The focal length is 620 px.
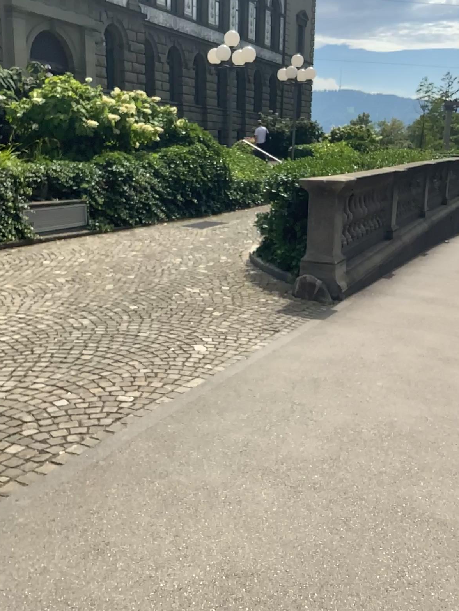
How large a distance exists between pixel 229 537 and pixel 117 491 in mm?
583

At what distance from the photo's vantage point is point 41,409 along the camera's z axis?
3.63 metres

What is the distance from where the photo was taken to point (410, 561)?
7.77 ft

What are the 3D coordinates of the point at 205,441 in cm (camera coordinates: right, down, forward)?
(-13, 72, 329)

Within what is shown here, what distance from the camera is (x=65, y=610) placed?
6.60 ft

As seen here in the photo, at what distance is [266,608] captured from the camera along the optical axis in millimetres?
2078

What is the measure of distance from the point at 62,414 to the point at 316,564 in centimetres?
182

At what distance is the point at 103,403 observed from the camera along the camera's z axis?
375cm

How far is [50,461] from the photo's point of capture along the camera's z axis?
9.92ft

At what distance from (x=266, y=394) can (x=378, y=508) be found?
138 cm

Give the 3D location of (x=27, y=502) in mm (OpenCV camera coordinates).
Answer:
(-846, 825, 2615)

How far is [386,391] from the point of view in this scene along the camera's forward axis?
4.17 m

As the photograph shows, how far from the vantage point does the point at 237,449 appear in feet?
10.5

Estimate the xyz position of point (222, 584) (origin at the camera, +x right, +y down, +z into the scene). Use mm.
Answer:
(-23, 965, 2174)

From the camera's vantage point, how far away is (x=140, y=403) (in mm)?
3782

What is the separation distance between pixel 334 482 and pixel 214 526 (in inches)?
27.1
